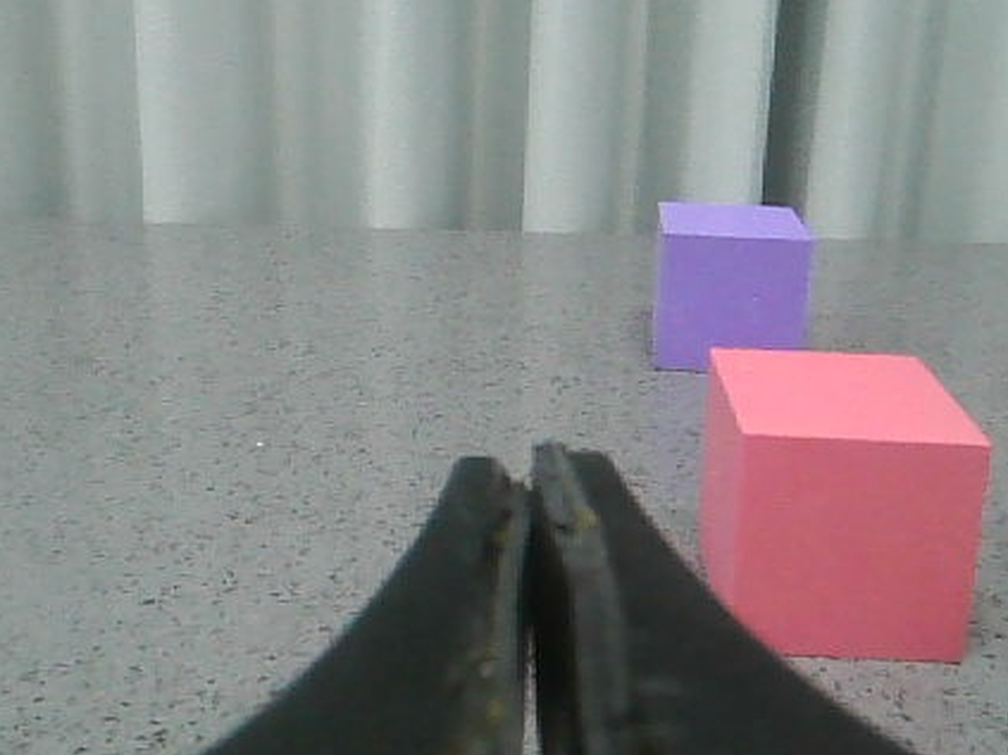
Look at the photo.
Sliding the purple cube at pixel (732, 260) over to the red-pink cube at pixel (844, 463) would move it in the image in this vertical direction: down.
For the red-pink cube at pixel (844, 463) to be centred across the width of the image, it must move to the left.
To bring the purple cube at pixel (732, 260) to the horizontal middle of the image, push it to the left.
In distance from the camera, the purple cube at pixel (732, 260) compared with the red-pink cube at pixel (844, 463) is farther.
